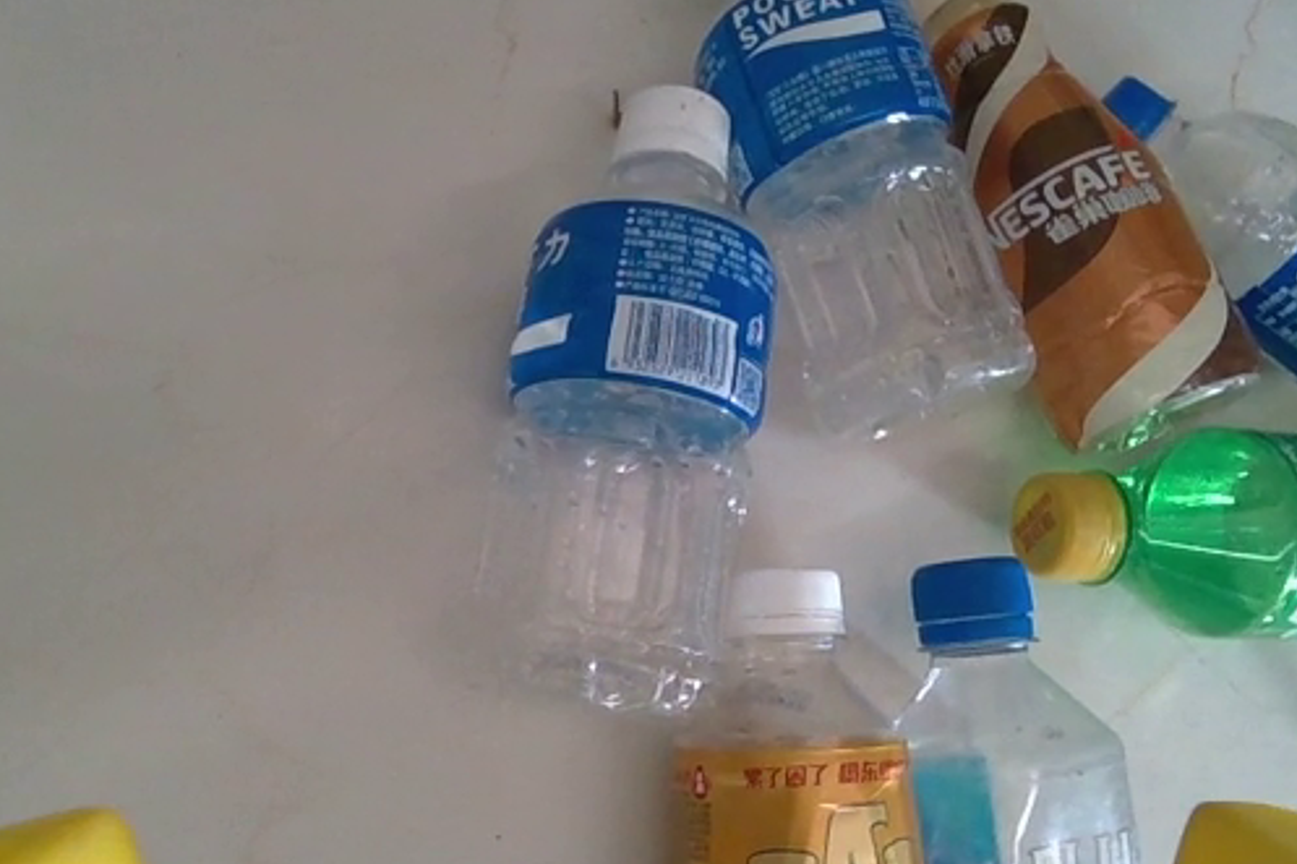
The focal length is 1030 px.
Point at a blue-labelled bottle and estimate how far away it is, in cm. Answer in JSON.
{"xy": [640, 351], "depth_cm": 23.3}
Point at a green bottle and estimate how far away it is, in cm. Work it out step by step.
Position in the image: (1253, 533)
Edges: (1242, 431), (1242, 635)
Size in the image = 635 - 431 = 204 px
True size ≈ 5.7 cm
Depth = focal length × true size / size in the image = 1030 × 5.7 / 204 = 28.8 cm
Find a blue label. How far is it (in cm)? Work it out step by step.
Position in the image: (820, 56)
Edges: (722, 103), (918, 30)
Size in the image = √((918 - 722)² + (103 - 30)²) = 209 px
True size ≈ 5.5 cm
Depth = focal length × true size / size in the image = 1030 × 5.5 / 209 = 27.1 cm
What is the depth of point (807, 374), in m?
0.278
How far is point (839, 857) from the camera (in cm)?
22.3
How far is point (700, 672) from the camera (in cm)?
23.1
